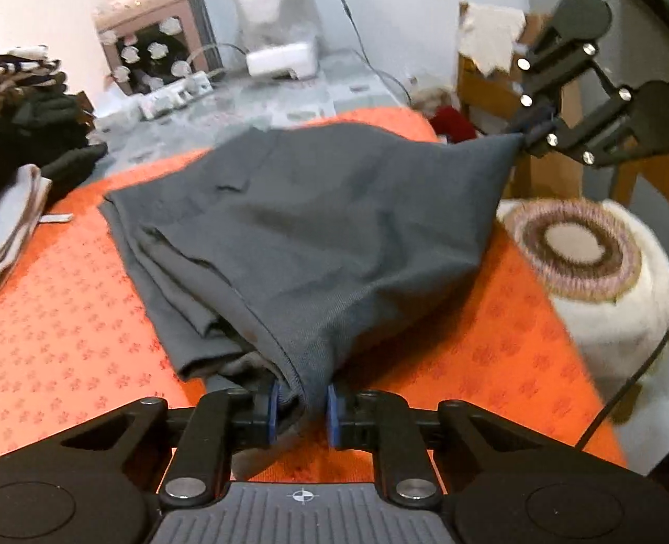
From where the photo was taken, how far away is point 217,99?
31.18 inches

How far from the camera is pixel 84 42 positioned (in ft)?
3.01

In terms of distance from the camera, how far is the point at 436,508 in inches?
2.19

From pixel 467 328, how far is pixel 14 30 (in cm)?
156.2

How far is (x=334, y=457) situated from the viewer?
174 mm

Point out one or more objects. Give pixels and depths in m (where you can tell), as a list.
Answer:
- folded dark grey garment (308, 230)
- orange patterned tablecloth (46, 335): 0.273 m

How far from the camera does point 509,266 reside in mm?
253

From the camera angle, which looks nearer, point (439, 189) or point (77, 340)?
point (439, 189)

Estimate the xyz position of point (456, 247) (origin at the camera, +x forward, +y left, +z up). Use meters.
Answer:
(0.216, -0.069, 0.014)

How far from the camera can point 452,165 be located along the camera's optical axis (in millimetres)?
234

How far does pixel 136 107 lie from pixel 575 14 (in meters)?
0.89

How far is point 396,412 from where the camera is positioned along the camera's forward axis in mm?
94

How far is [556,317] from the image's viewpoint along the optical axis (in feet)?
0.70

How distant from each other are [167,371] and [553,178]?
92.2 centimetres

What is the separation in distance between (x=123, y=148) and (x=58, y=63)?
227mm

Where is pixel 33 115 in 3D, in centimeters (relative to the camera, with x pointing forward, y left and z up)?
(46.3, 48.1, 26.1)

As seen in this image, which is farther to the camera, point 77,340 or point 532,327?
point 77,340

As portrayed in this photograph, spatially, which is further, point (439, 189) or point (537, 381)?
point (439, 189)
